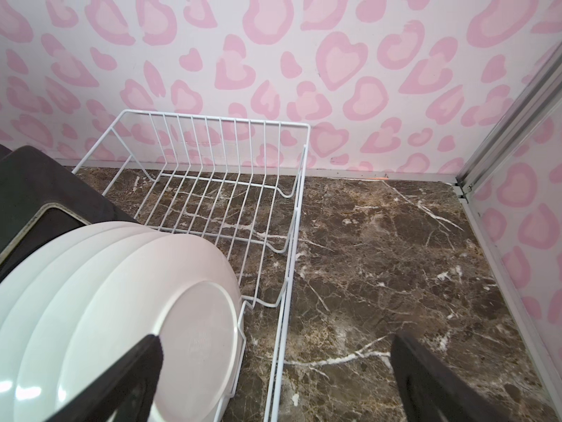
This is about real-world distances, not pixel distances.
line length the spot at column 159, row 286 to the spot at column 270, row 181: 315 mm.
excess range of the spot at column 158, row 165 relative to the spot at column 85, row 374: 359 mm.
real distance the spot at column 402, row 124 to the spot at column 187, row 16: 381 mm.
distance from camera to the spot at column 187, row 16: 327 mm.
